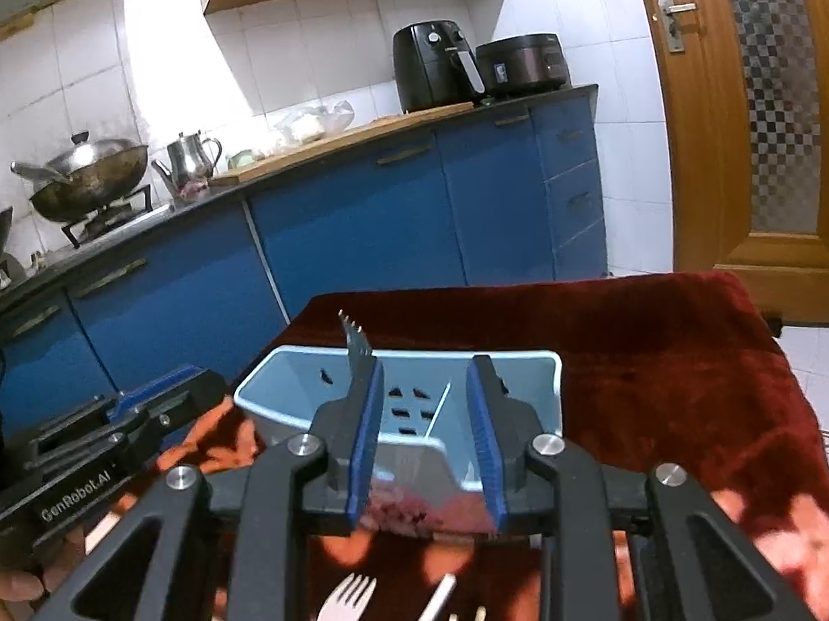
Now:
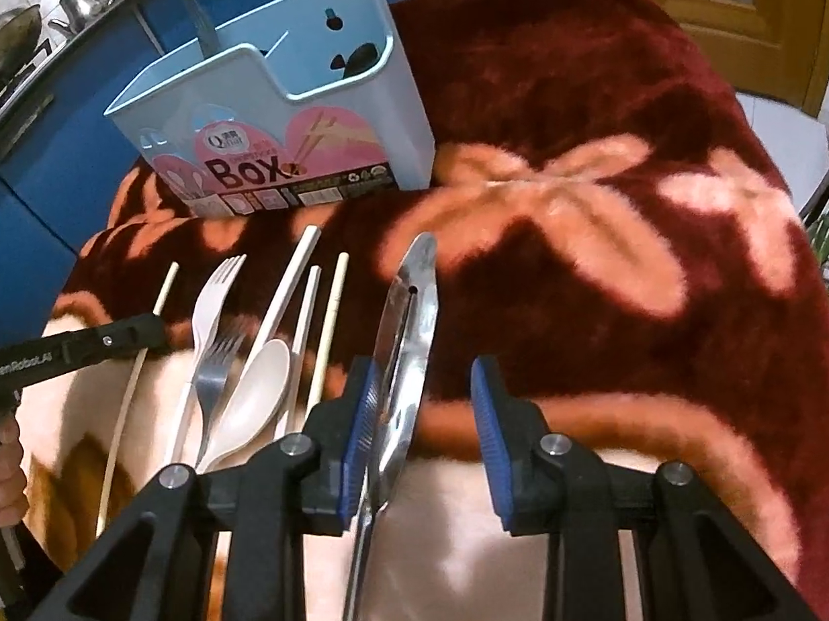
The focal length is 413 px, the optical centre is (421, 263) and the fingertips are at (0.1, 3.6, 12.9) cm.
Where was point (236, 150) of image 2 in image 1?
[385, 496]
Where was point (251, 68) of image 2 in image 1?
[434, 461]
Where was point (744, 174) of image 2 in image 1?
[816, 524]
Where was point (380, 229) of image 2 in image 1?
[515, 589]
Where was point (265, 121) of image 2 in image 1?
[428, 493]
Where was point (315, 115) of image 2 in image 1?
[479, 498]
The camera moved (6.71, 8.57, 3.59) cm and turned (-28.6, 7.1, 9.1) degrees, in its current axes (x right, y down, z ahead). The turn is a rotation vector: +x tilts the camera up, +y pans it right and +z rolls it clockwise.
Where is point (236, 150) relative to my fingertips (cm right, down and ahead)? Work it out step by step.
In image 1: (385, 496)
Lens distortion: too large to triangulate
Depth by eye ≈ 20.8 cm
Right of the camera ≈ -10.4 cm
Down from the camera ≈ -6.3 cm
Offset = (right, down, depth) − fingertips = (-10.4, -6.3, 20.8) − (0.1, 3.6, 12.9) = (-10.5, -9.9, 7.9) cm
Between the fingers? no
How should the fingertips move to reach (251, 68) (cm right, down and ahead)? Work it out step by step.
In image 1: (434, 461)
Lens distortion: too large to triangulate
Depth by eye ≈ 16.4 cm
Right of the camera ≈ -7.9 cm
Down from the camera ≈ -9.0 cm
Offset = (right, down, depth) − fingertips = (-7.9, -9.0, 16.4) − (0.1, 3.6, 12.9) = (-8.0, -12.6, 3.5) cm
Between the fingers? no
